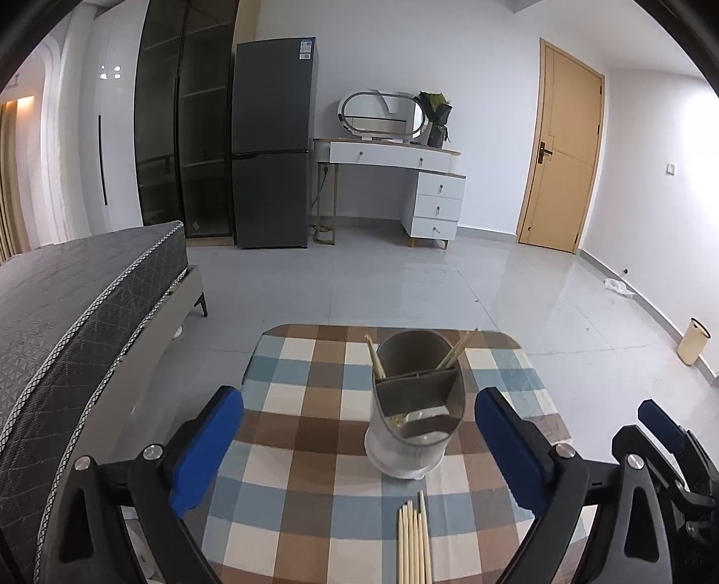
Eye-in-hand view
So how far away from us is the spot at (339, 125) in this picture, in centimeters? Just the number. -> 191.4
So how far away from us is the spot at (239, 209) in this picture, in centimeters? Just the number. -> 167.2
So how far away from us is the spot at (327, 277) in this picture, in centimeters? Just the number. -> 155.4
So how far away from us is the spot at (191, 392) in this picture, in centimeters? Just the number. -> 79.7
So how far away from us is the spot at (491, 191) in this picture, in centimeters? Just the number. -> 224.4
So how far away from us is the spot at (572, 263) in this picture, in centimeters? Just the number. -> 228.2
